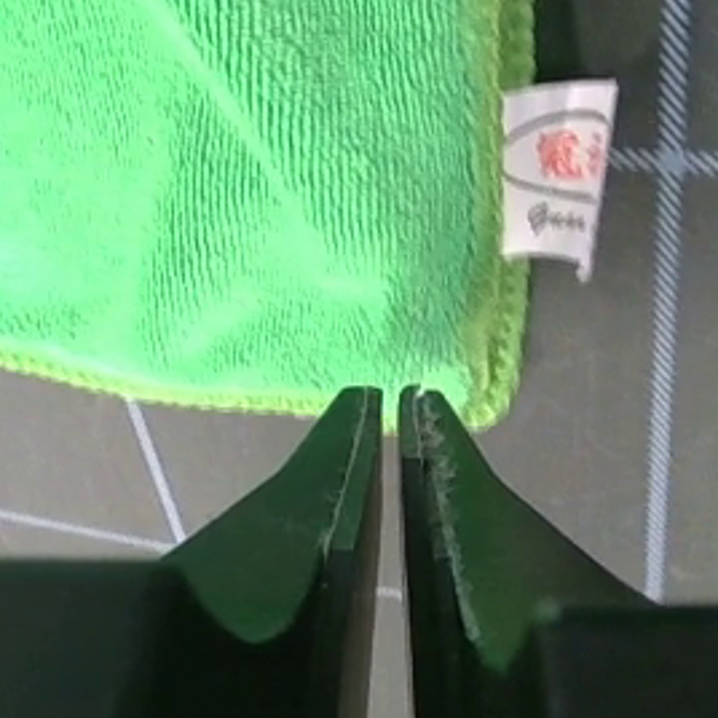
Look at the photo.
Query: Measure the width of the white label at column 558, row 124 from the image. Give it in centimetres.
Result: About 1.4 cm.
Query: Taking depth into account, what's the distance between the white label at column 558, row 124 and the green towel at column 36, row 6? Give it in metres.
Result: My estimate is 0.075 m.
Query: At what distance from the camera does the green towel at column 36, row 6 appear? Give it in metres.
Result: Somewhere near 0.147 m.
